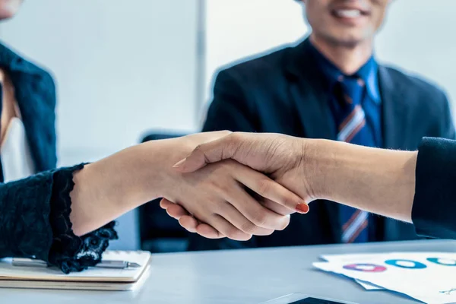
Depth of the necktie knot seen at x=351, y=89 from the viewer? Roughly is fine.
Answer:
about 139 cm
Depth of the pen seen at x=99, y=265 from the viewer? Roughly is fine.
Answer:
about 97 cm
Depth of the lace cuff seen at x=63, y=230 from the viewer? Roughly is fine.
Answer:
about 98 cm
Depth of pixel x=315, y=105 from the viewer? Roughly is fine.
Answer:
about 138 cm
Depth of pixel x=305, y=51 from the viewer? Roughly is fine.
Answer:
about 145 cm
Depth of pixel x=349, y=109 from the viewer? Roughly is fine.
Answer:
about 138 cm
